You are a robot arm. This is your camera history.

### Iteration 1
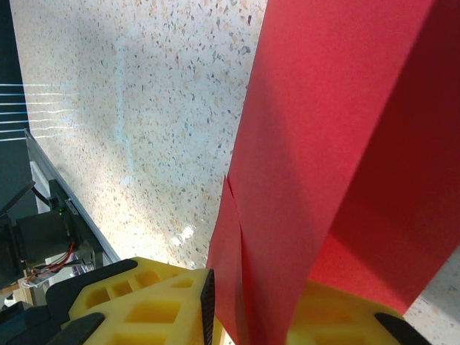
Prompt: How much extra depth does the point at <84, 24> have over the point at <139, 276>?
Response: 11.8 centimetres

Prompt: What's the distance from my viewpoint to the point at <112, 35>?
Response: 21.9 centimetres


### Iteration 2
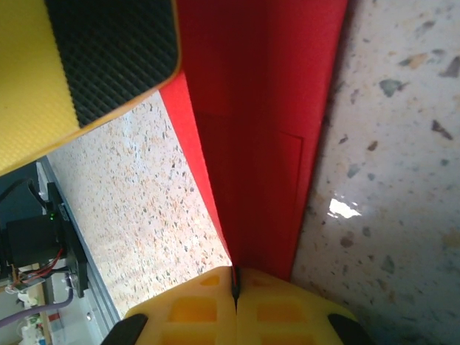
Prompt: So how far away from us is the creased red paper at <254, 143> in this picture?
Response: 7.8 centimetres

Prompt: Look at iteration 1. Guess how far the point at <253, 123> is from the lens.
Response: 11.6 centimetres

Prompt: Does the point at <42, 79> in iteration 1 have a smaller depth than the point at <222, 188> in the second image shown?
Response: no

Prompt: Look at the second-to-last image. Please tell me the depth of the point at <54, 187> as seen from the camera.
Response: 45.9 centimetres

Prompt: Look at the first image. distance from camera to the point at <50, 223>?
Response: 38.4 centimetres

